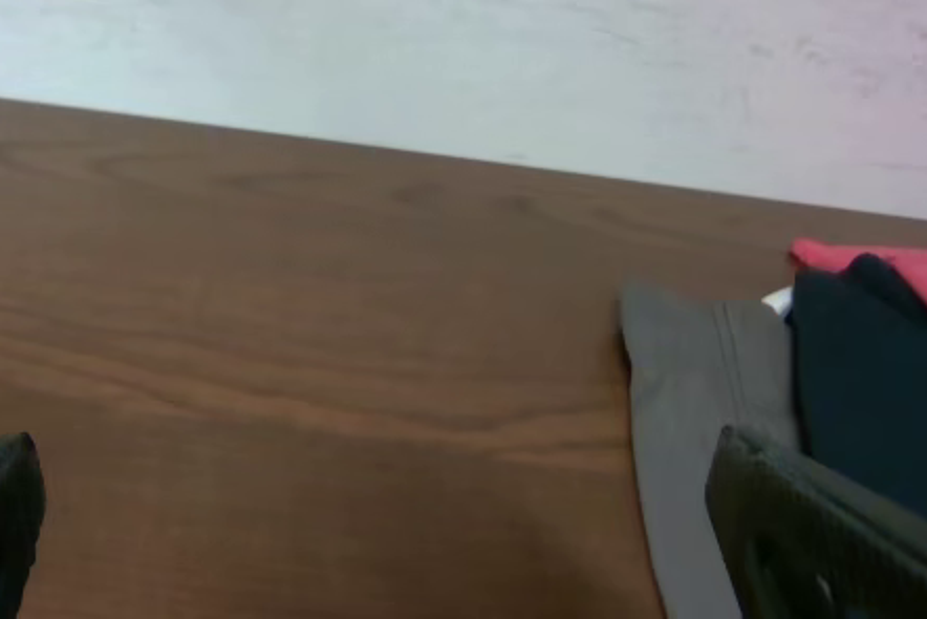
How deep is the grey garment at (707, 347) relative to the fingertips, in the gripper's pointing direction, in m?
approximately 0.243 metres
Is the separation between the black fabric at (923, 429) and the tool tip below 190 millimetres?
no
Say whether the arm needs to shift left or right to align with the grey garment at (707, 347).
right
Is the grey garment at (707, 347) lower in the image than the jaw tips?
no
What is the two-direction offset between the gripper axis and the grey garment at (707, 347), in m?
0.184 metres to the right, 0.138 metres down
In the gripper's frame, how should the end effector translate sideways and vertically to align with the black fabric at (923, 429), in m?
0.260 metres to the right, 0.142 metres down
